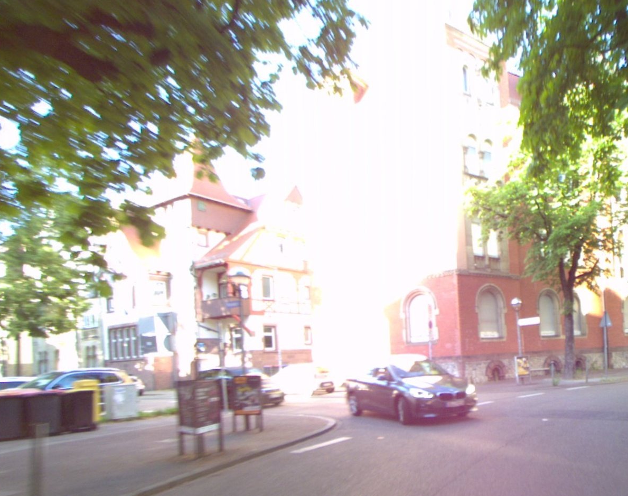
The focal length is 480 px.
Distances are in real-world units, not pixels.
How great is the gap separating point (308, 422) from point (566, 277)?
18.7m

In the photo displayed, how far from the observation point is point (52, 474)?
8.31 m

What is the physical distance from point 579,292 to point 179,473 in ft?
79.1

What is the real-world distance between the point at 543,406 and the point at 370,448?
6.14 m

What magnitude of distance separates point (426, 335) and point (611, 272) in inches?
392

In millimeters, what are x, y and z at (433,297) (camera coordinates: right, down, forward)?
(5722, 2113, 22181)

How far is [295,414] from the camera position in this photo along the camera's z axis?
15.6 m

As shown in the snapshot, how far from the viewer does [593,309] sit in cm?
2466

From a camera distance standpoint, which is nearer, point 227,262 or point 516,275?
point 516,275

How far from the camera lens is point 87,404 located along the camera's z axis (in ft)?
43.0

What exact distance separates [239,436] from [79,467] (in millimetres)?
3213

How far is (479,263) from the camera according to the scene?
884 inches

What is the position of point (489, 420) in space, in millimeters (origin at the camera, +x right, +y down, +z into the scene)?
(4087, 3898, 10193)

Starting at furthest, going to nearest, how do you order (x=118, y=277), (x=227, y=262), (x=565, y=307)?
(x=118, y=277)
(x=227, y=262)
(x=565, y=307)

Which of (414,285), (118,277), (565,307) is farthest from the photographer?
(118,277)

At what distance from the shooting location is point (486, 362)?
21.1 meters

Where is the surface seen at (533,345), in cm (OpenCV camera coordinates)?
(1146, 474, 2297)

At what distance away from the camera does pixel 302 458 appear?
26.5ft

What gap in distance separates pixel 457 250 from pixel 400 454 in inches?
624

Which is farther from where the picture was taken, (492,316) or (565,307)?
(492,316)

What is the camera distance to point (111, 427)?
15107 mm

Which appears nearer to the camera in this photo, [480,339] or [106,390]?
[106,390]

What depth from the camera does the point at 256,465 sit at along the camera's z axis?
7.98 m
